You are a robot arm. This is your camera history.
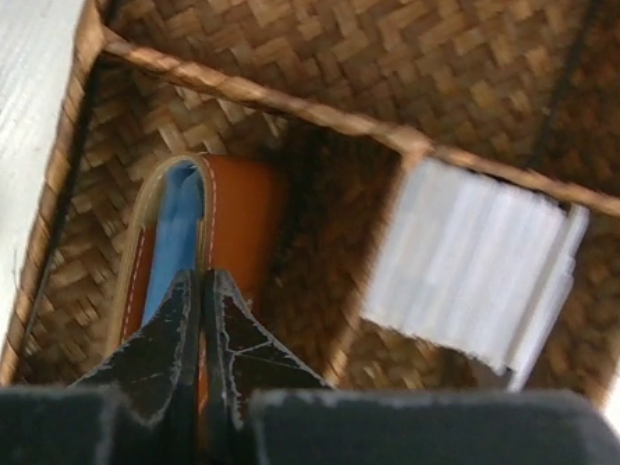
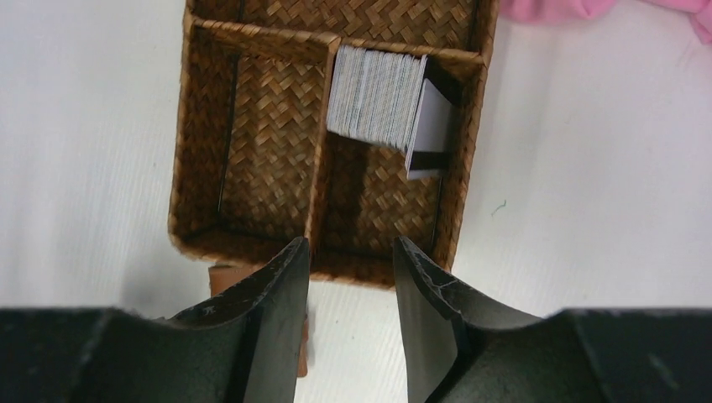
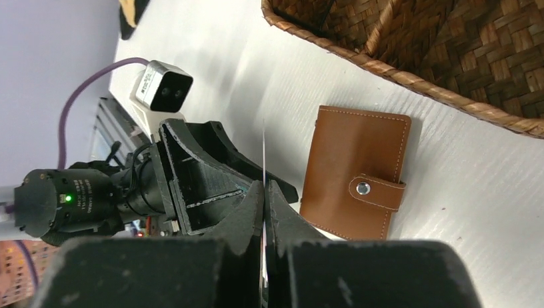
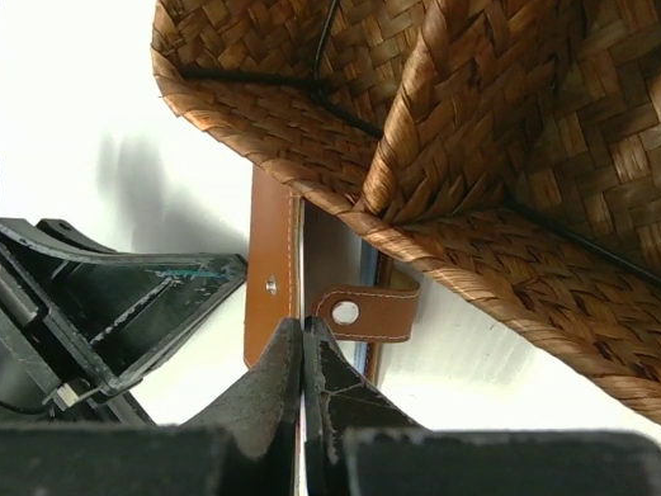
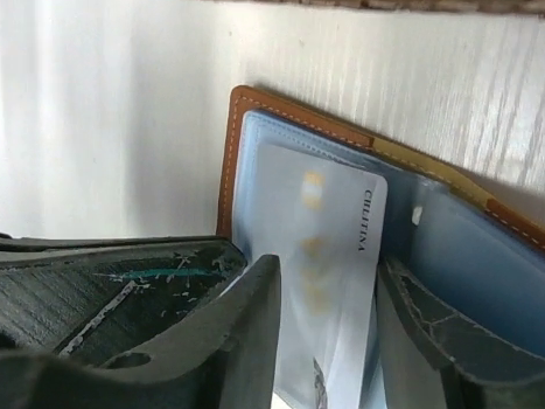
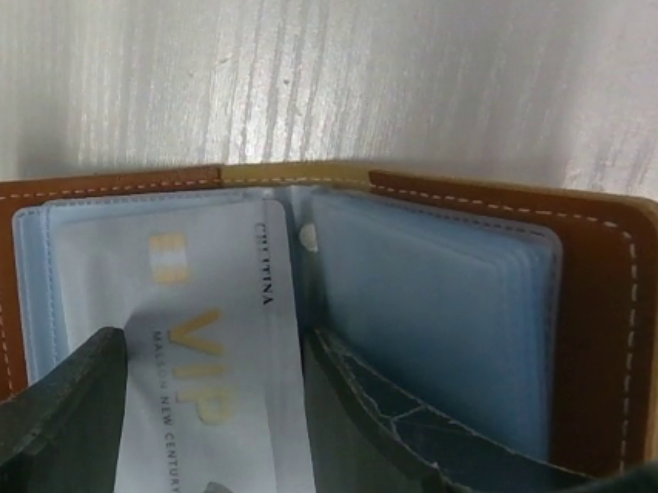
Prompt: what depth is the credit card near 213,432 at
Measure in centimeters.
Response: 14.8

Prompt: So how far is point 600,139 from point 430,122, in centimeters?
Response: 3.1

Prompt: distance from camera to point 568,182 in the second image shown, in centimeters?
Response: 29.3

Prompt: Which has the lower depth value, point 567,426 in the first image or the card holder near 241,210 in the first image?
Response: point 567,426 in the first image

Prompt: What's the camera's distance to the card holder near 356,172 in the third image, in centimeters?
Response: 22.7

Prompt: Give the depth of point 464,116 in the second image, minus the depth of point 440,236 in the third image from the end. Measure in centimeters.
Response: 10.3

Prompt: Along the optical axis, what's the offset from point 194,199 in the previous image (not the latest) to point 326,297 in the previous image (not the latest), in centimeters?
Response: -5.5

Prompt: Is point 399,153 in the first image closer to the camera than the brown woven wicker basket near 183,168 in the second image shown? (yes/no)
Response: yes

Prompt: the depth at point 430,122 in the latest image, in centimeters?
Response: 14.0

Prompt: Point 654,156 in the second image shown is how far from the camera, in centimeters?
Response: 28.6

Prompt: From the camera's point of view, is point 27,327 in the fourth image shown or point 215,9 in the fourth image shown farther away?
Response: point 27,327 in the fourth image shown

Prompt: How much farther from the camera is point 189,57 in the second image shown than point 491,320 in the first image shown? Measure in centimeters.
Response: 3.9

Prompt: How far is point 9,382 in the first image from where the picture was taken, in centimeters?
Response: 15.7

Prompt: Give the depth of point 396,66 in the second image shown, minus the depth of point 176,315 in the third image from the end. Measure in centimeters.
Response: -5.0

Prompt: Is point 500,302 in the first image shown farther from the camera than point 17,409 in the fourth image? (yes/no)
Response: no

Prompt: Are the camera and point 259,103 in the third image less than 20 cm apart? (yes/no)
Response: no

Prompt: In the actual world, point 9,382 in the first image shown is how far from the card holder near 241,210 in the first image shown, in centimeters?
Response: 9.0

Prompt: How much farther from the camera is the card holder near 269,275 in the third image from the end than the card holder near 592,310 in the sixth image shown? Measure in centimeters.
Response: 8.4

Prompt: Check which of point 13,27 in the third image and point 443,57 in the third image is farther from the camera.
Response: point 13,27 in the third image

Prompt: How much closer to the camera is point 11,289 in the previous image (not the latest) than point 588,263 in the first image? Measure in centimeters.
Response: 6.1

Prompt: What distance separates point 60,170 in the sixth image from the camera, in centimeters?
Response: 16.2

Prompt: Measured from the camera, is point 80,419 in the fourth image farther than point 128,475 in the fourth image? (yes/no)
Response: yes

